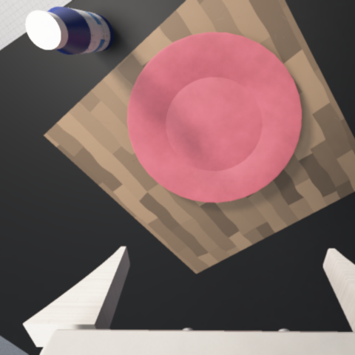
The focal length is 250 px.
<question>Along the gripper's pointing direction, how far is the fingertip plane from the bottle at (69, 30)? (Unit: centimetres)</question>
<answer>17.8 centimetres.</answer>
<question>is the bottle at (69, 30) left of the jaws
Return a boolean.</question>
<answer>True</answer>
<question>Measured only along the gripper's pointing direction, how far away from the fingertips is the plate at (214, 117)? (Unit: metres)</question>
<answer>0.276 metres.</answer>
